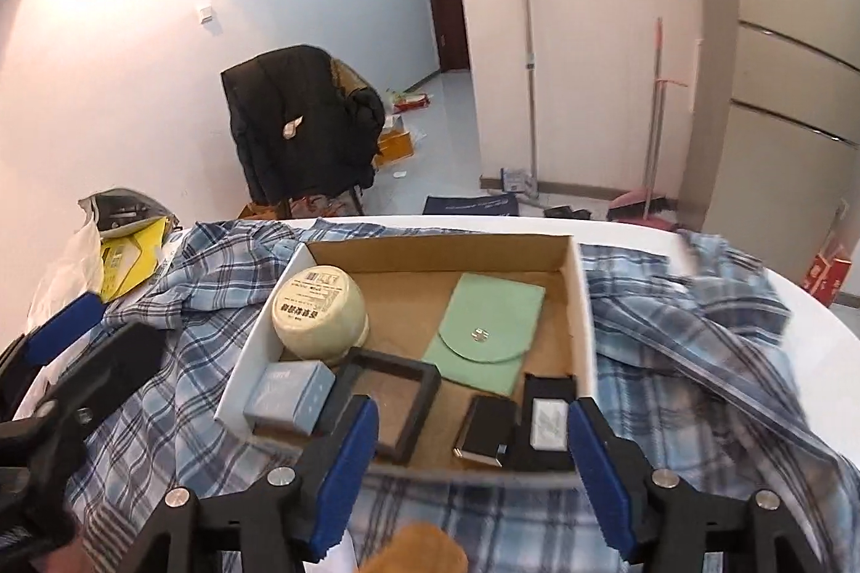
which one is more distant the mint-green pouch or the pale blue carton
mint-green pouch

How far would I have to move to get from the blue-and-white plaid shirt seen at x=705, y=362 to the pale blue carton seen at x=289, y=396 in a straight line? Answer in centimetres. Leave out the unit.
27.0

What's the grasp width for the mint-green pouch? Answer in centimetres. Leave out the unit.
7.1

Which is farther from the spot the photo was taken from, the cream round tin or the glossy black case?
cream round tin

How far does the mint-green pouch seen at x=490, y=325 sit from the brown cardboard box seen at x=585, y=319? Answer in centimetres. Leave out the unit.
7.7

